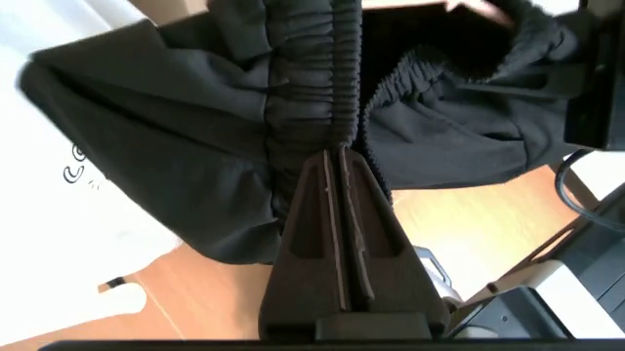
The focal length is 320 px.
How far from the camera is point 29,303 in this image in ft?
1.156

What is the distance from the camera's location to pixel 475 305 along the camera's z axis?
0.404 m

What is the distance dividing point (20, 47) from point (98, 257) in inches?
11.16

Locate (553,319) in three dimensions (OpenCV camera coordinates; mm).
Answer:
(289, 171, 375)

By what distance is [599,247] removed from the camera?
39.5 centimetres

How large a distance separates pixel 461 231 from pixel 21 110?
145.2cm

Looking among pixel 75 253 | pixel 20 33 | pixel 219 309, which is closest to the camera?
pixel 20 33

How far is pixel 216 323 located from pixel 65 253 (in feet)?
3.510

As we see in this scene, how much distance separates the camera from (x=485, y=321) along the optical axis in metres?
0.398

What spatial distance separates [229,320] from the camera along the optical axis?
136.2 centimetres

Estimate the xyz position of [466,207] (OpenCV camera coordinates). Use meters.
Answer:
(0.688, 0.136, 1.400)

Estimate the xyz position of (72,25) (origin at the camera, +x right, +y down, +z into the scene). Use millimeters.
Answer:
(-305, -194, 404)

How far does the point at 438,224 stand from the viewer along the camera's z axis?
1.376m

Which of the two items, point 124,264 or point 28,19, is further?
point 124,264

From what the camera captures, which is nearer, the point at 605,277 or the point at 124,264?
the point at 605,277

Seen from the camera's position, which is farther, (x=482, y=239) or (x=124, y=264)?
(x=482, y=239)

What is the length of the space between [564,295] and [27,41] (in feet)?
2.202

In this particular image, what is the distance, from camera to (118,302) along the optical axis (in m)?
0.500

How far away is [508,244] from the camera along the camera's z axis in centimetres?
137.9

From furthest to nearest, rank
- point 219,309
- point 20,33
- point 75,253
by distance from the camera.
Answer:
point 219,309, point 75,253, point 20,33

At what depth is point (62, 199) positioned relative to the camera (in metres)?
0.409

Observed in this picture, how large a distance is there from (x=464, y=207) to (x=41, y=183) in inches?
56.58

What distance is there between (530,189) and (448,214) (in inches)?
16.29
